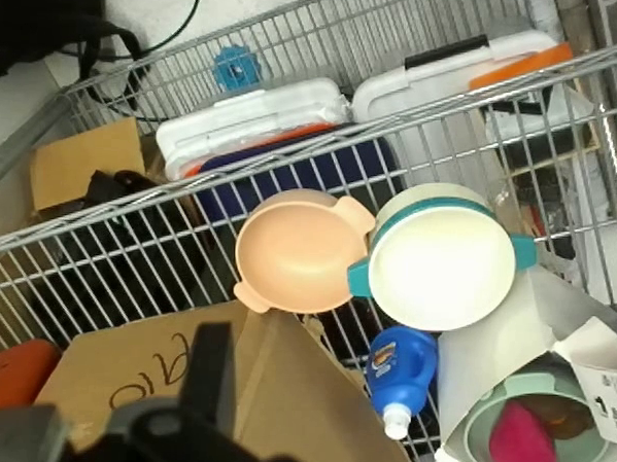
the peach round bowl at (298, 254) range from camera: 726 mm
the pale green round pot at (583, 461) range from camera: 645 mm
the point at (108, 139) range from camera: 1196 mm
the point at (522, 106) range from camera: 1018 mm
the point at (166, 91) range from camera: 1442 mm
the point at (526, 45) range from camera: 1033 mm
